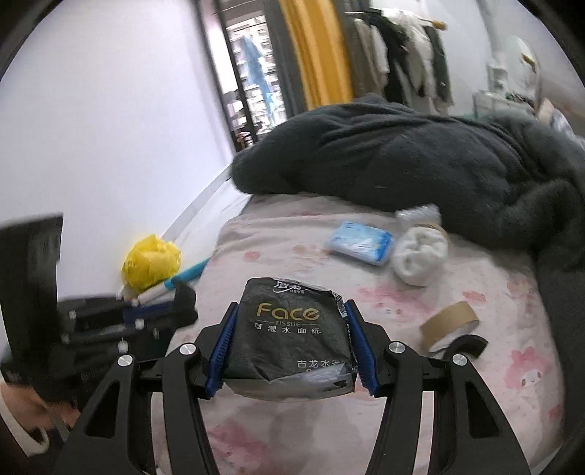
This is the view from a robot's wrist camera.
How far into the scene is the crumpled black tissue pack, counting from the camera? It's about 0.3 ft away.
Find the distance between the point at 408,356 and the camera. 0.2 ft, roughly.
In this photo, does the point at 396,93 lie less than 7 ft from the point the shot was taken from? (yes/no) Yes.
